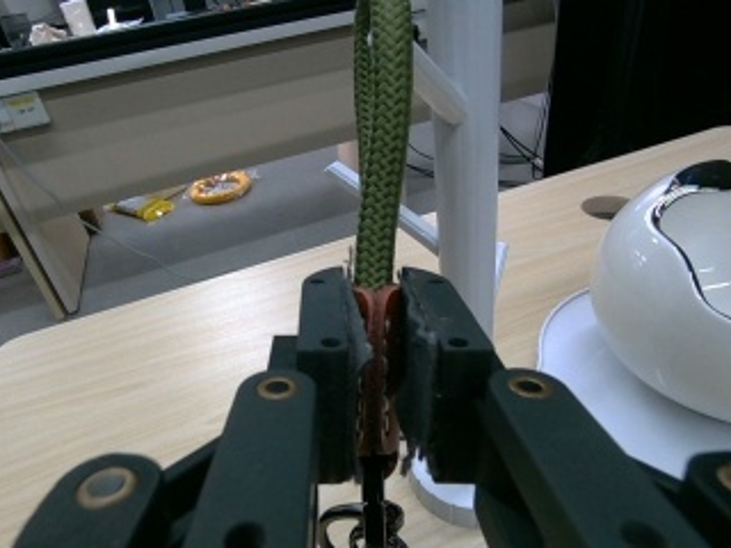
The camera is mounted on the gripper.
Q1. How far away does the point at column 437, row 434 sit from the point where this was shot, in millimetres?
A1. 81mm

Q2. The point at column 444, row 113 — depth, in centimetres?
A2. 13.9cm

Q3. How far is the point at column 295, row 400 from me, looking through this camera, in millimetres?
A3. 67mm

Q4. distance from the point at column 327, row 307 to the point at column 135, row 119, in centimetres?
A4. 144.6cm

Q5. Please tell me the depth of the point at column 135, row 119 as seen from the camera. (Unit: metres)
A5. 1.320m

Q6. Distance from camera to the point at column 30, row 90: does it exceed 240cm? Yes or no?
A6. no

